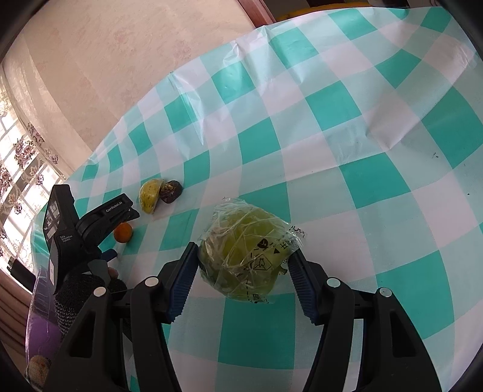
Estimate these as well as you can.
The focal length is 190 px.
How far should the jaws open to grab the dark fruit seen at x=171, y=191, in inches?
I'd estimate 1.6 in.

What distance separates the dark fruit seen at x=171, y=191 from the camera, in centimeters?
27.8 cm from the camera.

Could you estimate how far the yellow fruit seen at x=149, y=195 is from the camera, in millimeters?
It's about 268 mm away.

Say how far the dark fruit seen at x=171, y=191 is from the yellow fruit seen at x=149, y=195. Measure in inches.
1.4 in

